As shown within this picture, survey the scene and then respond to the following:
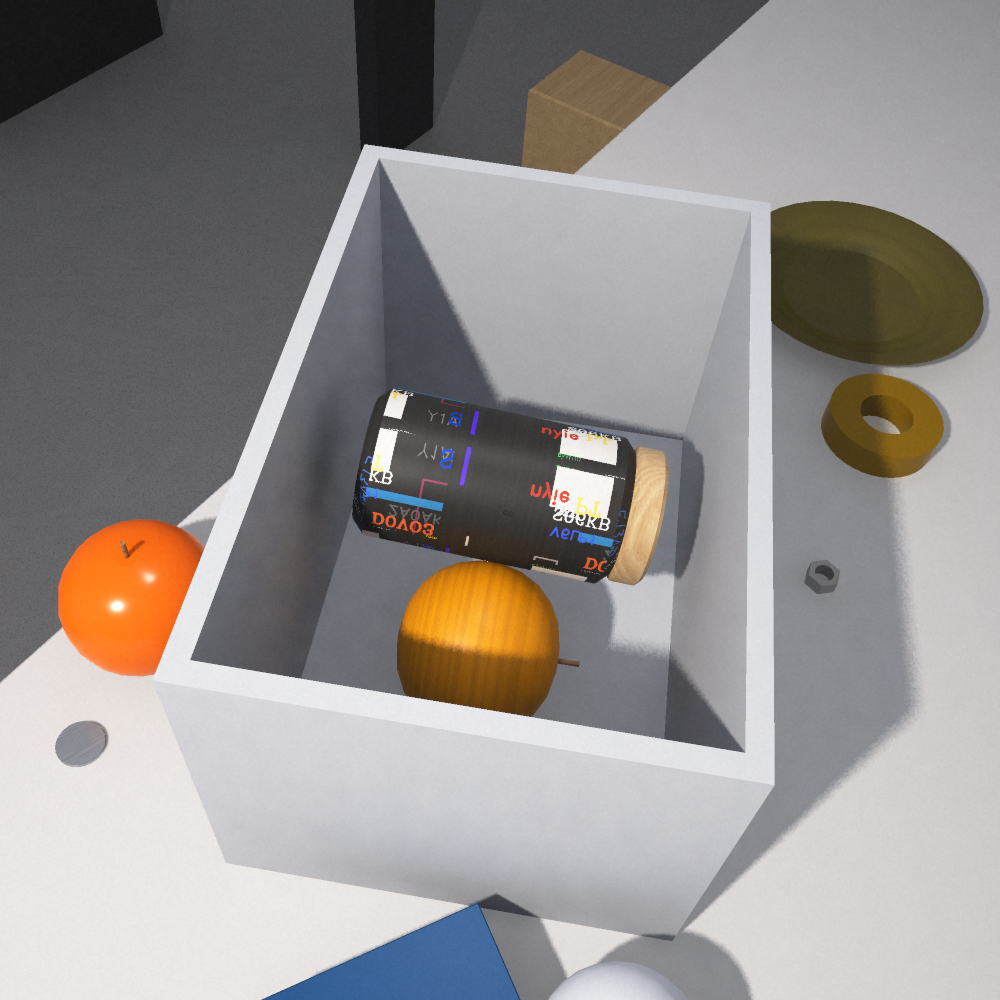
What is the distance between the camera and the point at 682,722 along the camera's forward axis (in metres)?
0.478

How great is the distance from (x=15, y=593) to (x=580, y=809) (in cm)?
132.9

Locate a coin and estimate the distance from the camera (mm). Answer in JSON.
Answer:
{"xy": [80, 744], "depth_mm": 506}

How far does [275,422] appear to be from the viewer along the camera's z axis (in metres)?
0.415

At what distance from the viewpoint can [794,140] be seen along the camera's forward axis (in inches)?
33.58

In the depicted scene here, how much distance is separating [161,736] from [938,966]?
36.8 centimetres

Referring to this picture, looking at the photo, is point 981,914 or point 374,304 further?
point 374,304

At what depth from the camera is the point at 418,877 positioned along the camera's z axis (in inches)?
17.91

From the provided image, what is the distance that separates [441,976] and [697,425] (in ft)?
1.021

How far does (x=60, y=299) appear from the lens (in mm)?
1864

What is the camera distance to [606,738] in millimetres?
342

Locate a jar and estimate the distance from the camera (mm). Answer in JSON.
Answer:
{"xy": [509, 488], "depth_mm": 467}

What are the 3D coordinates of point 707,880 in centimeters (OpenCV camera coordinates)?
(7.9, 14.4, 40.8)

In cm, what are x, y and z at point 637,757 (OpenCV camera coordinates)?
(4.3, 8.1, 33.9)

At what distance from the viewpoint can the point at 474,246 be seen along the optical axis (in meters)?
0.556

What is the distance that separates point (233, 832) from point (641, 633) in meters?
0.228

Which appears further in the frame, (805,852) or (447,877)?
(805,852)

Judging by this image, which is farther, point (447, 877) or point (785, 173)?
point (785, 173)

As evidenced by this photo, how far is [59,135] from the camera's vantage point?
2.150 metres
